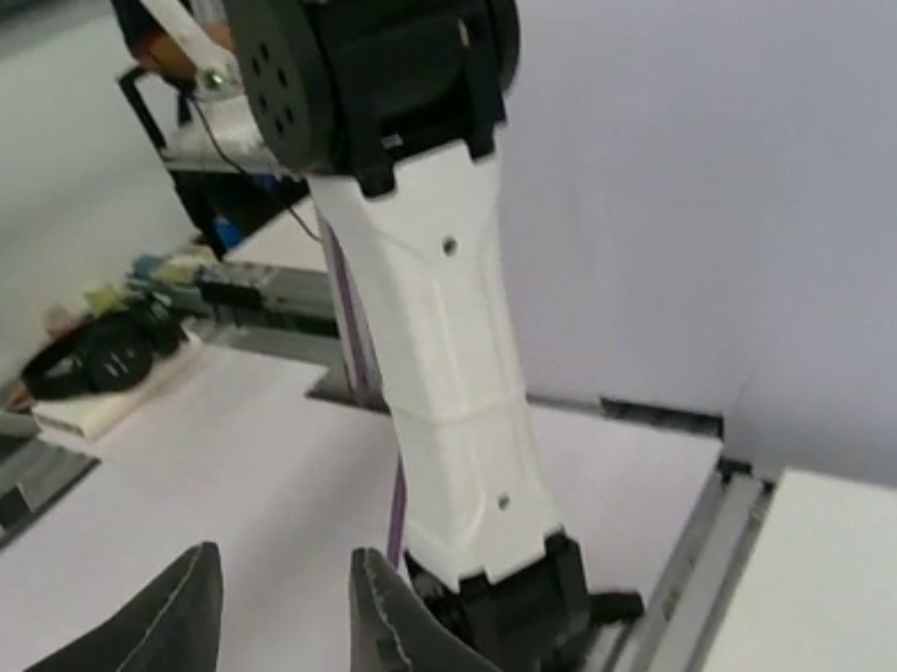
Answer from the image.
At full length, the headphones measures close to 16.2 cm.
The headphones appears at a camera distance of 86.1 cm.
The width across the headphones works out to 7.5 cm.
